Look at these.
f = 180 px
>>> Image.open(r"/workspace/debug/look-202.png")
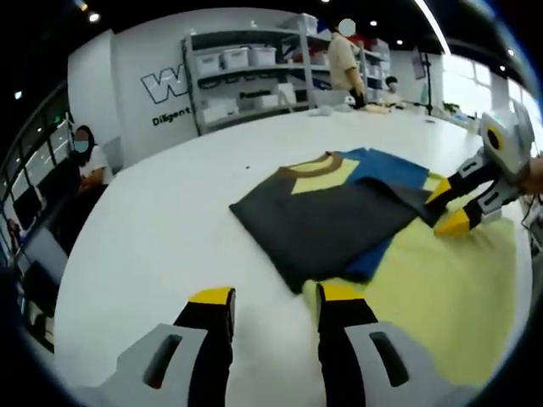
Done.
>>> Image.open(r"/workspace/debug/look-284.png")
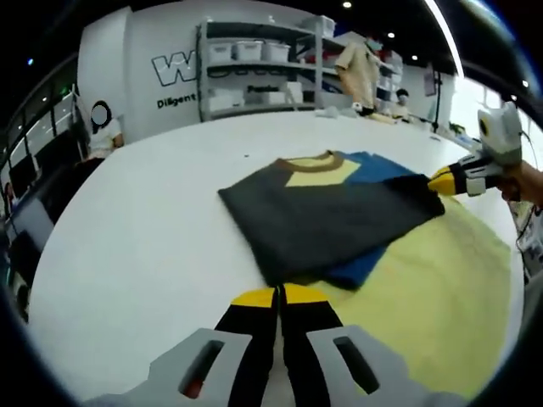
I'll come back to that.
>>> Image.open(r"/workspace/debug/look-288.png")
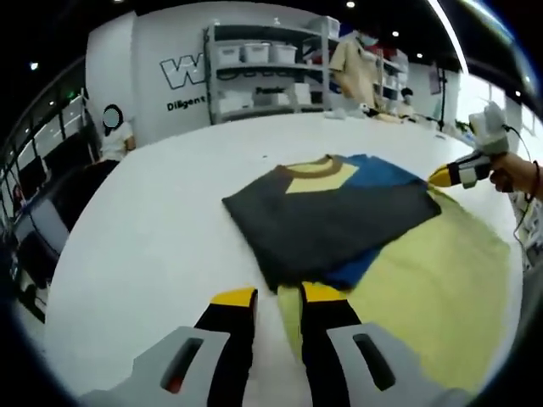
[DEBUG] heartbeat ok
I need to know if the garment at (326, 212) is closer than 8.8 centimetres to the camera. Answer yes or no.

no

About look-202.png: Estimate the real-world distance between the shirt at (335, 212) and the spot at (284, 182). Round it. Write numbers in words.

ten centimetres

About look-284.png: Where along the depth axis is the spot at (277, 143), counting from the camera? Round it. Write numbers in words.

forty-one centimetres

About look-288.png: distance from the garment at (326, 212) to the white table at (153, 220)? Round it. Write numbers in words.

twenty-four centimetres

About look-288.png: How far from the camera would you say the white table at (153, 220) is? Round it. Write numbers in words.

twenty-two centimetres

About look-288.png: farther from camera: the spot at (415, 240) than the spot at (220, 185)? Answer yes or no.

no

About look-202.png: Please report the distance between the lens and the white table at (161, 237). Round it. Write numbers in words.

twenty-one centimetres

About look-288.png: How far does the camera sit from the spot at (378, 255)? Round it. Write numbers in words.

sixteen centimetres

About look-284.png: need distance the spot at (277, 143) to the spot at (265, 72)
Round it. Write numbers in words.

two hundred fifty-six centimetres

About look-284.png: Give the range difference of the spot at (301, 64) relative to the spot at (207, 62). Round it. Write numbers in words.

forty-seven centimetres

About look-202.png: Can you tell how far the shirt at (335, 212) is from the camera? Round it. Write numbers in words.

twenty-one centimetres

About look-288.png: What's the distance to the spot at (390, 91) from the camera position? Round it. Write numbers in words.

two hundred ninety-five centimetres

